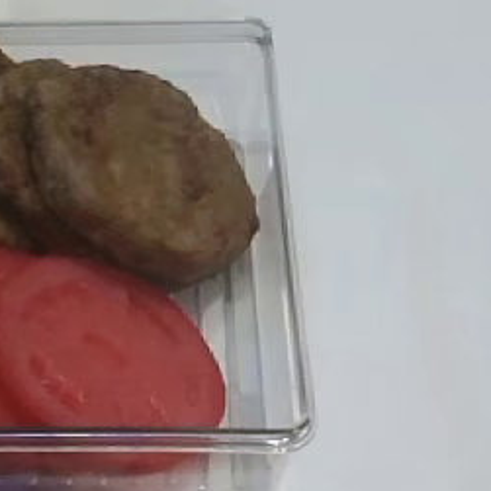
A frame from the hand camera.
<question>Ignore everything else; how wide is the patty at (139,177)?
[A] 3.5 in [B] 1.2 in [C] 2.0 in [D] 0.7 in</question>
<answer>[A] 3.5 in</answer>
